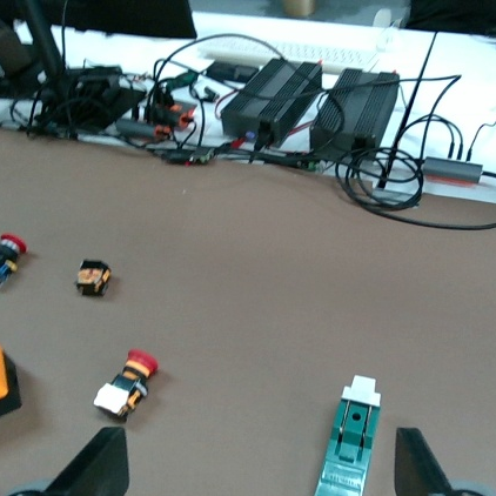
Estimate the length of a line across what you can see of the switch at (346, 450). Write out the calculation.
Actual size ≈ 4.2 cm
Opposite edges: (327, 447), (370, 455)
Size in pixels = √((370 − 327)² + (455 − 447)²) = 44 px
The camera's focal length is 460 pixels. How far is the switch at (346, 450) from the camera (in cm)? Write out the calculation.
Distance = focal length × actual size ÷ size in pixels = 460 × 4.2 ÷ 44 = 43.9 cm
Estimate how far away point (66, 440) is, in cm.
49.6
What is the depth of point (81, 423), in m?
0.51
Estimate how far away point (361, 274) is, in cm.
63.8
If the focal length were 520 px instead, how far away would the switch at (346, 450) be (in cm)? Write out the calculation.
Distance = focal length × actual size ÷ size in pixels = 520 × 4.2 ÷ 44 = 49.6 cm
